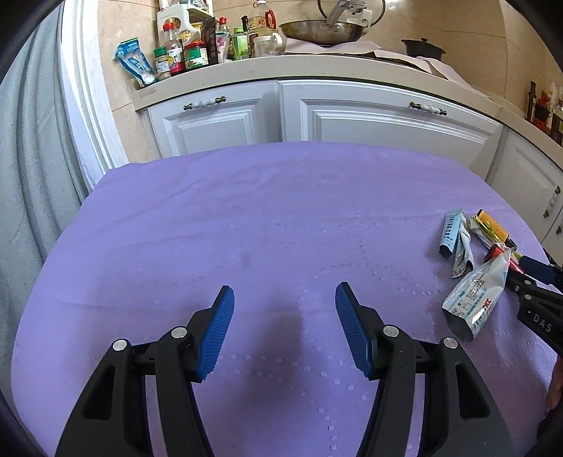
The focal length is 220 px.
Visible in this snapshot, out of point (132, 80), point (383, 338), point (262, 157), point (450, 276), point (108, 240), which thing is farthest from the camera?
point (132, 80)

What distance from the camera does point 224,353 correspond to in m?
0.121

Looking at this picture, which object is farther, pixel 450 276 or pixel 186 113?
pixel 186 113

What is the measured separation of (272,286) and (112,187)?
355 mm

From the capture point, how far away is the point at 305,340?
126 millimetres

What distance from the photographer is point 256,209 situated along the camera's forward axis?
0.226 meters

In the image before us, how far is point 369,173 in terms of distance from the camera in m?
0.272

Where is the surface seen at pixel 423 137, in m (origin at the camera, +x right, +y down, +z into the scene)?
(0.404, -0.264, 0.480)

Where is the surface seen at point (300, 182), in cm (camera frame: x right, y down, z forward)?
(2.4, -5.7, 26.0)

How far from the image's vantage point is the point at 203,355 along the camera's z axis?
2.60 inches

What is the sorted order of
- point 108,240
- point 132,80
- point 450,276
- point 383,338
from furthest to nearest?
point 132,80 → point 108,240 → point 450,276 → point 383,338

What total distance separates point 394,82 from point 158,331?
665 mm

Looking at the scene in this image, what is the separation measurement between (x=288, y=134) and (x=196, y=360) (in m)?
0.532

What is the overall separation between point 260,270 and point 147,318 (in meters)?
0.104

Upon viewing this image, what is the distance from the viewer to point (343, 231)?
0.196m

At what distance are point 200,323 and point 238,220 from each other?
0.469 feet

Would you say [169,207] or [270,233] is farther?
[169,207]

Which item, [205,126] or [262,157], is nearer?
[262,157]

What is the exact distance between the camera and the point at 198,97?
0.466 m

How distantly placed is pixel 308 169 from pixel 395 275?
181mm

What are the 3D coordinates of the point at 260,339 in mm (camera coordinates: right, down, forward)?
(-14, 73, 128)

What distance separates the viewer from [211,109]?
49.8 centimetres

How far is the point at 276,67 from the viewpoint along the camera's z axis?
418 millimetres
